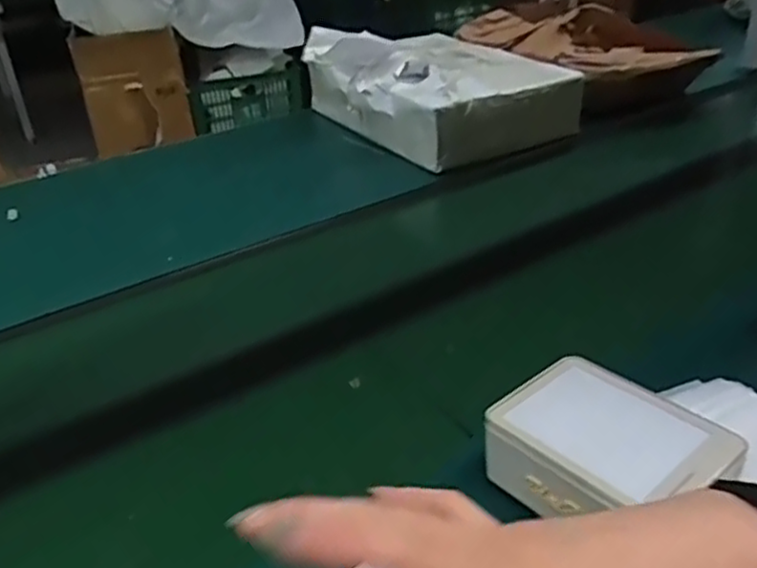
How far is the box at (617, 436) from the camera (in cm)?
47.4
